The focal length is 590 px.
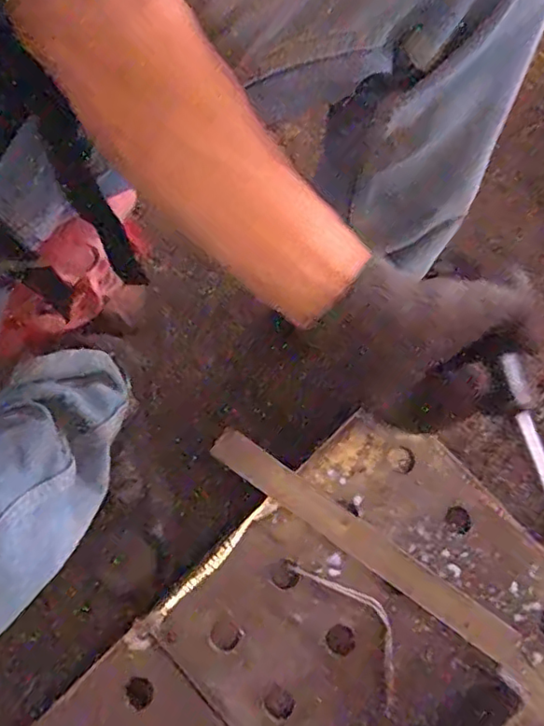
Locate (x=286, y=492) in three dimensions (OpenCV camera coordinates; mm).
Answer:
(16, 119, 563)

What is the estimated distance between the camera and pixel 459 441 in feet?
1.818

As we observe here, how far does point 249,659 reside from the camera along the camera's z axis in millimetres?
549

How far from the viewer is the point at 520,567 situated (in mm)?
545

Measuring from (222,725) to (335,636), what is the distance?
0.397 ft

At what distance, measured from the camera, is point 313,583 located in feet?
1.806

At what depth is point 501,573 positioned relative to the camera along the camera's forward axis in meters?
0.545

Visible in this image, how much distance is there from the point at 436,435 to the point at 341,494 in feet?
0.343

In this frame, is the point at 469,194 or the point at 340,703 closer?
the point at 469,194

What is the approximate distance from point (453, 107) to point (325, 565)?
15.76 inches

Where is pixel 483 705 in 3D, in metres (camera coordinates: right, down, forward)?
(0.184, 0.292, 0.521)

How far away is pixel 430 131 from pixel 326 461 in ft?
1.027

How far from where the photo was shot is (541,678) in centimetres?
52.6

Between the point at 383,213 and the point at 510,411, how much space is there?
0.225 m

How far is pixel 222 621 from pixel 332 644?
10.1cm

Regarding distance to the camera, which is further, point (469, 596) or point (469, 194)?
point (469, 596)

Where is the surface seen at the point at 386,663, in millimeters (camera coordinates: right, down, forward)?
(101, 257, 527)

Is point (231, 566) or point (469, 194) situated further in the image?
point (231, 566)

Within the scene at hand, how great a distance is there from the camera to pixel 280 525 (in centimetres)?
56.0

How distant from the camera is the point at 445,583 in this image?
54.5 cm

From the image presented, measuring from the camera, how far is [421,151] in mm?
412
